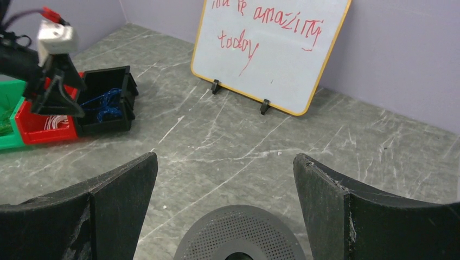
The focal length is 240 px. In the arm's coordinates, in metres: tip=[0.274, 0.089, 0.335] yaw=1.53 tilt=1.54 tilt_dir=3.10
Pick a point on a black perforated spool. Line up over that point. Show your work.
Black perforated spool: pixel (240, 228)
Where the gripper would land: (238, 249)
Gap right in the picture ≈ 0.003 m
Gap up in the picture ≈ 0.029 m
Picture right, in the arm's axes = (cos(yaw), sin(yaw)) = (cos(1.53), sin(1.53)) = (0.041, 0.999)
Picture up, in the arm's axes = (-sin(yaw), cos(yaw)) = (-0.999, 0.041)
Move = gap right * picture right + gap up * picture up = 0.003 * (0.041, 0.999) + 0.029 * (-0.999, 0.041) = (-0.029, 0.004) m
Target = tip + move = (0.274, 0.089) + (-0.029, 0.004) = (0.245, 0.093) m
Length of the move = sqrt((-0.029)^2 + 0.004^2) = 0.029 m
Already lined up (within 0.02 m)? 0.029 >= 0.02, so no
